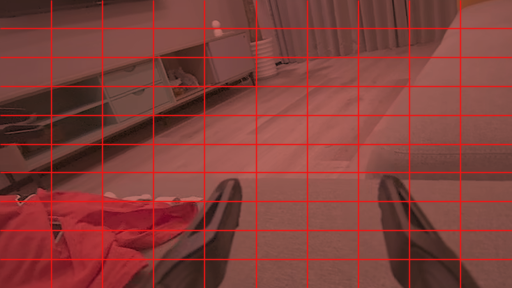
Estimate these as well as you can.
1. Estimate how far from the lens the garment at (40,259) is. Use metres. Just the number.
0.36
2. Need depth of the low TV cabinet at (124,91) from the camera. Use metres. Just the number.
2.21
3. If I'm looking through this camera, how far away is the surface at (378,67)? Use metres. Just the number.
2.68
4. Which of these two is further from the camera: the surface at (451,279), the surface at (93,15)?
surface at (93,15)
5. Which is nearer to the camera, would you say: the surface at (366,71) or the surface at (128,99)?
surface at (128,99)
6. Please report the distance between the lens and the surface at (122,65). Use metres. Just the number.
2.16
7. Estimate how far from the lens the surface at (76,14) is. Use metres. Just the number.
2.35
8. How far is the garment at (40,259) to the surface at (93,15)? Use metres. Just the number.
2.43
